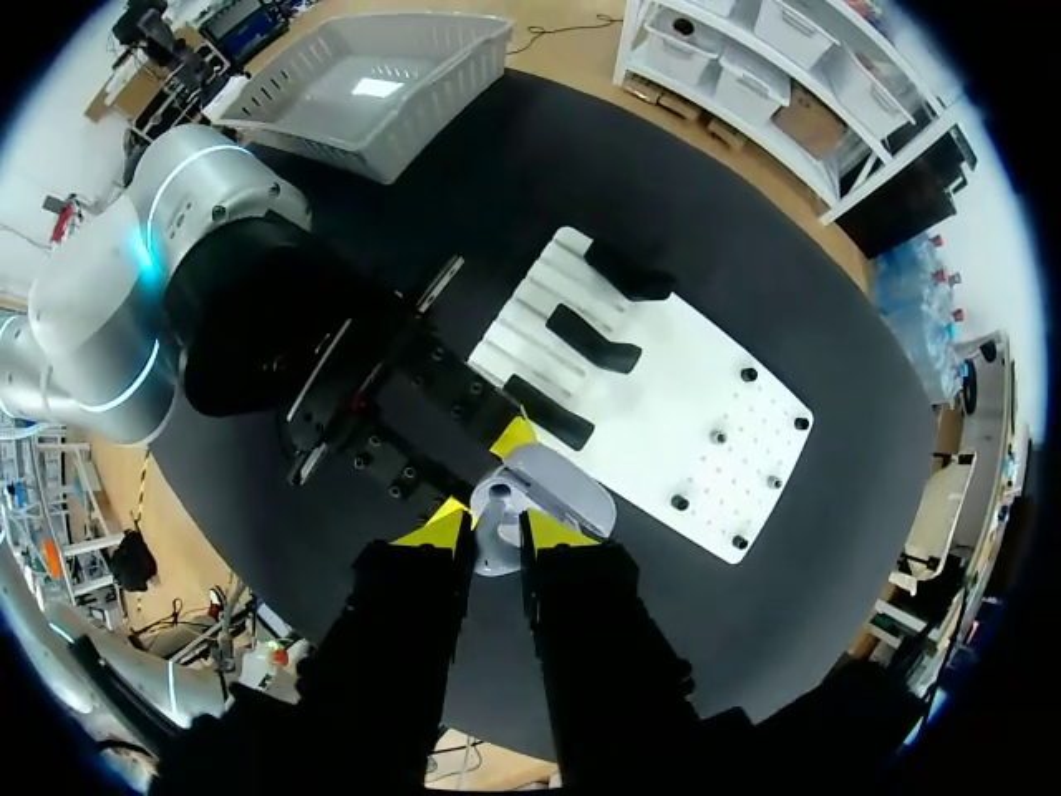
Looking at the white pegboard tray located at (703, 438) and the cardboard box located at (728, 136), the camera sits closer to the white pegboard tray.
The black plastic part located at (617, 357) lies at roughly 22.5 centimetres from the camera.
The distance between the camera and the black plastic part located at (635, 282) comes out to 23.4 centimetres.
